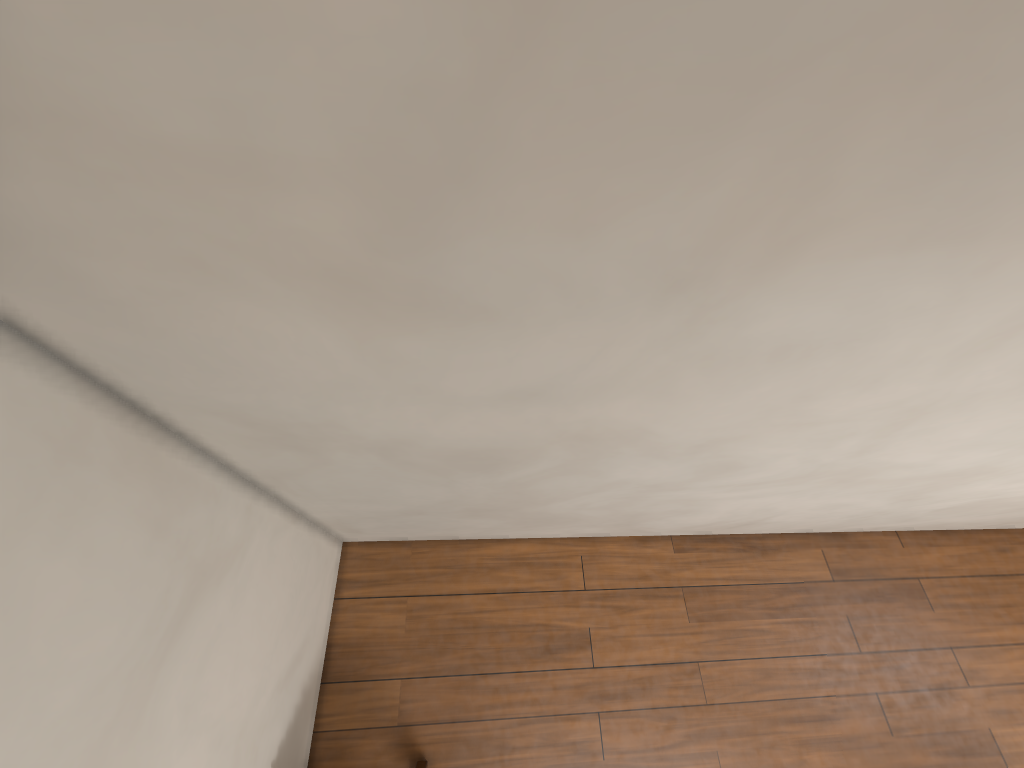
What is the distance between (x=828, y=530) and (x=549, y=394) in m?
2.109

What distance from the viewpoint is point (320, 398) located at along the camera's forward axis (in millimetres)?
638

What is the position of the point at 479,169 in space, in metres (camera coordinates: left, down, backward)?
(0.025, -0.168, -0.321)

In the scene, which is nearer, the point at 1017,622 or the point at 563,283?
the point at 563,283

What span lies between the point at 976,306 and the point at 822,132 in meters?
0.391

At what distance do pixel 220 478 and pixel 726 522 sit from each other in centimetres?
176.3

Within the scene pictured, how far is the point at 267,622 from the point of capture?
109.8 centimetres

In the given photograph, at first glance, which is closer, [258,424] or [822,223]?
[822,223]

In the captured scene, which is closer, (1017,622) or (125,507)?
(125,507)

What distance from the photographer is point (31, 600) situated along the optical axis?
1.616 ft

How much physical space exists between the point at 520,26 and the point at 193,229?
1.038 feet

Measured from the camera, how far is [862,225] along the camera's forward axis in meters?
0.382

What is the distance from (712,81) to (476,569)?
1835mm

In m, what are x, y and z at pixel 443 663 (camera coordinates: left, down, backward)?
(0.268, 1.092, -1.602)

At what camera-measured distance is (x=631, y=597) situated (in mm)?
1793

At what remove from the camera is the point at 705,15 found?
242mm

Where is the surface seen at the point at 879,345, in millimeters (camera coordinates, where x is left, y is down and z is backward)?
(-504, -53, -563)

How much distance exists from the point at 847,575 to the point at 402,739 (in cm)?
207.1

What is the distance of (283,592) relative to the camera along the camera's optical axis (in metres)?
1.193

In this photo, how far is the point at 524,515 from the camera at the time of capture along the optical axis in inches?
56.72

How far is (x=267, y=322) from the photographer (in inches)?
18.64

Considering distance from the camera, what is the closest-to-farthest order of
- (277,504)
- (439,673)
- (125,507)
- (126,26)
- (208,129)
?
(126,26)
(208,129)
(125,507)
(277,504)
(439,673)

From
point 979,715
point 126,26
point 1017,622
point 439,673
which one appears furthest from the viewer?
point 1017,622
